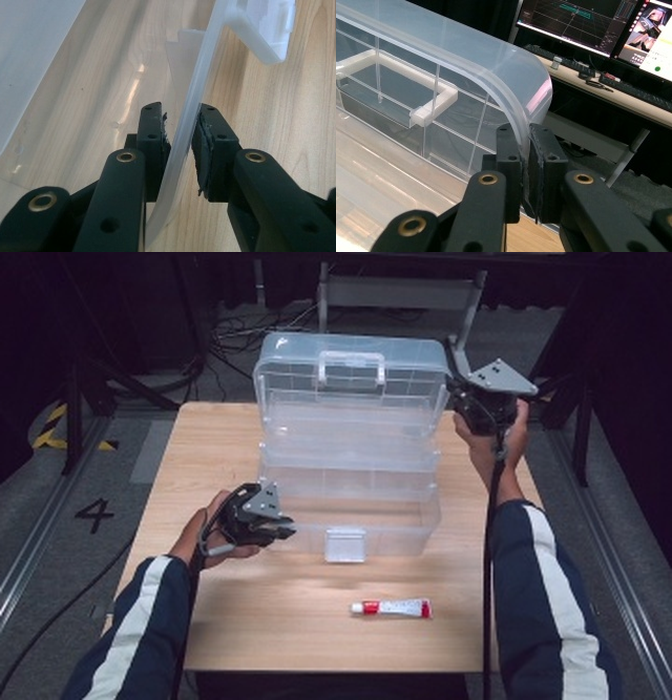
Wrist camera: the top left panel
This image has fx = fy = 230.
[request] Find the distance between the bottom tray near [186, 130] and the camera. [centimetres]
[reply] 8.7 centimetres.
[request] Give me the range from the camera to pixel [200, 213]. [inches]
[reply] It's 6.3 inches away.
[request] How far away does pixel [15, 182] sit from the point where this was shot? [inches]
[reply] Its depth is about 7.3 inches.
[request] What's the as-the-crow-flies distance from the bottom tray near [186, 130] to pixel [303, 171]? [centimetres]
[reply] approx 11.9 centimetres
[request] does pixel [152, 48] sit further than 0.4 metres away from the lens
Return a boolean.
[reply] False
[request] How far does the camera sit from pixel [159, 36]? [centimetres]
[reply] That's 22.0 centimetres.
